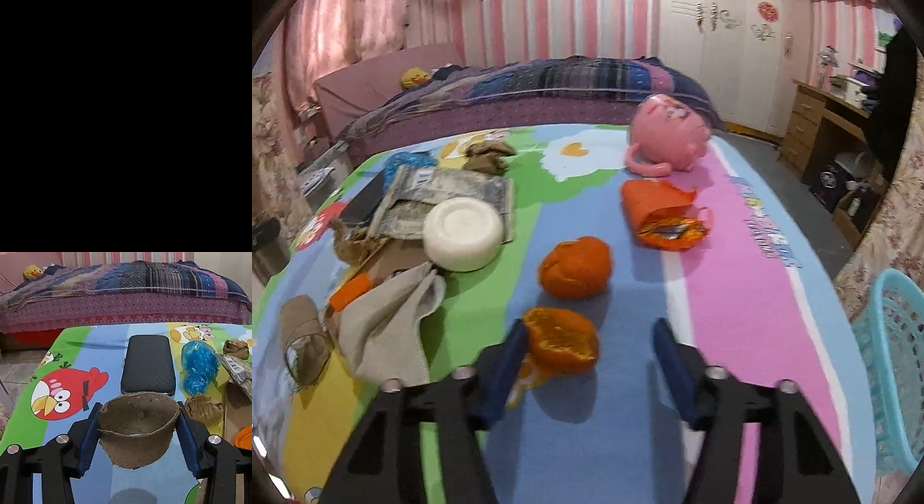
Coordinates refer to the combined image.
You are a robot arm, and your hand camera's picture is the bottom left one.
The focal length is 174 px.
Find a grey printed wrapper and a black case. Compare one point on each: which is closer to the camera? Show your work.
Grey printed wrapper: at (241, 373), depth ≈ 21.3 cm
Black case: at (149, 365), depth ≈ 28.1 cm
Compare the depths: 21.3 < 28.1
Closer to the camera: grey printed wrapper
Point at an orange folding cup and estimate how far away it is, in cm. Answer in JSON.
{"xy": [251, 436], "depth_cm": 15.5}
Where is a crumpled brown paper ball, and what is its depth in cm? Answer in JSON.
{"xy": [204, 410], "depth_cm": 18.2}
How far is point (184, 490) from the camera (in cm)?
13.7
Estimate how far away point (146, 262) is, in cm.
213.9
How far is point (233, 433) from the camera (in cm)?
18.1
